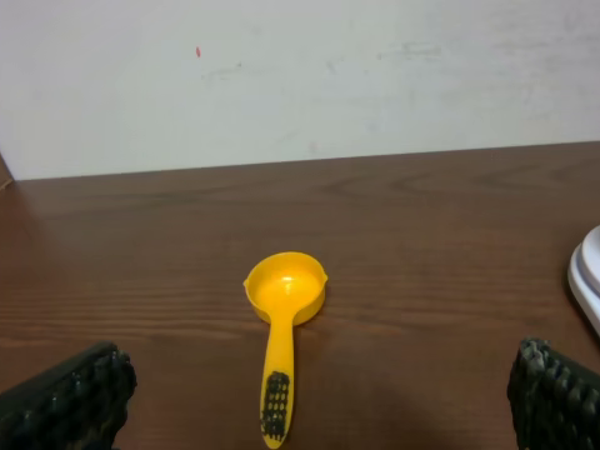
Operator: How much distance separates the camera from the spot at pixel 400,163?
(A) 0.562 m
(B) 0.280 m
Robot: (A)
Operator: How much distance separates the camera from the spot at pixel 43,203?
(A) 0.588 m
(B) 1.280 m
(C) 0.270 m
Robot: (A)
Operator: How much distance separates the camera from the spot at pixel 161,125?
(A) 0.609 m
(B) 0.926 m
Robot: (A)
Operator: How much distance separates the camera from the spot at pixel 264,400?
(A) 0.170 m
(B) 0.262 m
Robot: (B)
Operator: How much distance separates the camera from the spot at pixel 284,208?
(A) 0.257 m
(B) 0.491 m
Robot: (B)
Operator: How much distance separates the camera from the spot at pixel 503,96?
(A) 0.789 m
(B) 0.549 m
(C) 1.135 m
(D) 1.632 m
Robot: (B)
